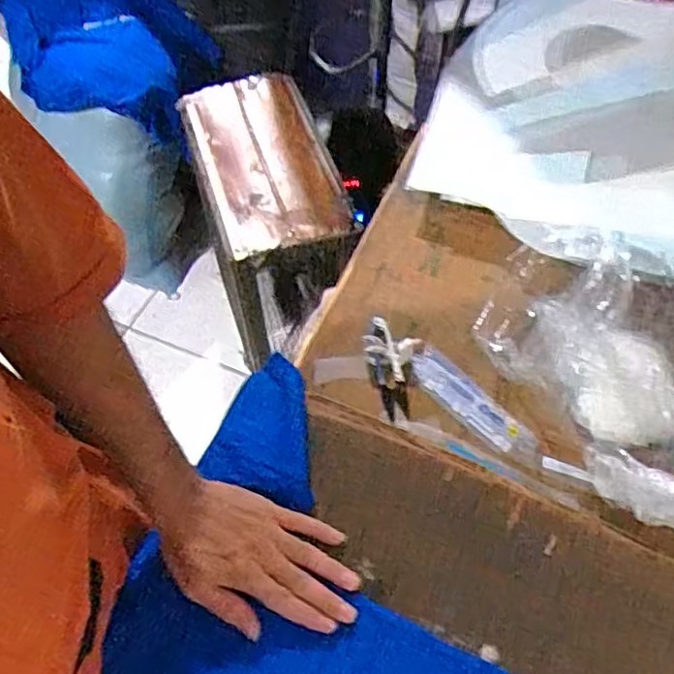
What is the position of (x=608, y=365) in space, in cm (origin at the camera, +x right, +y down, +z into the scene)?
(28.9, 3.0, 69.2)

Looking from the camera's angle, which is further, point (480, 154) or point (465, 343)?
point (480, 154)

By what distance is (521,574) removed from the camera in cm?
57.9

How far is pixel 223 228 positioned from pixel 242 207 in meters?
0.056

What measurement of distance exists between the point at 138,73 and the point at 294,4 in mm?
433

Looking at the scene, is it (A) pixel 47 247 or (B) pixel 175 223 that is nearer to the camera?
(A) pixel 47 247

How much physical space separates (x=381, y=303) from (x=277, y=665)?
0.402 m

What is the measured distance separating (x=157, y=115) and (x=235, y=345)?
2.007 feet

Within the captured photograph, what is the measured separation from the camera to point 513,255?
0.766m

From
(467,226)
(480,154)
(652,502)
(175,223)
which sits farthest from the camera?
(175,223)

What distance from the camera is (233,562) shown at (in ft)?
1.790

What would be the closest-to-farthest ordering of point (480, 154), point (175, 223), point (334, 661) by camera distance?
point (334, 661), point (480, 154), point (175, 223)

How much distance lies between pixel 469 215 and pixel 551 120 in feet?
0.593

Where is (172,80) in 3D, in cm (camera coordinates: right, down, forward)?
(-37.2, -58.1, 147.4)

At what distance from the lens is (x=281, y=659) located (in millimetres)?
540

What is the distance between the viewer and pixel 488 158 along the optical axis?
0.877 m

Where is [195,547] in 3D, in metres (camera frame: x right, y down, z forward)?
(-0.119, 0.177, 0.546)

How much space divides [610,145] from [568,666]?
604 mm

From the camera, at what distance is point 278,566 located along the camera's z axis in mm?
556

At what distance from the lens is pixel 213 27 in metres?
1.500

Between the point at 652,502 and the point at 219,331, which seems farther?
the point at 219,331

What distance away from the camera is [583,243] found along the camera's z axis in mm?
727

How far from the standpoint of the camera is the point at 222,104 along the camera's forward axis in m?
1.316
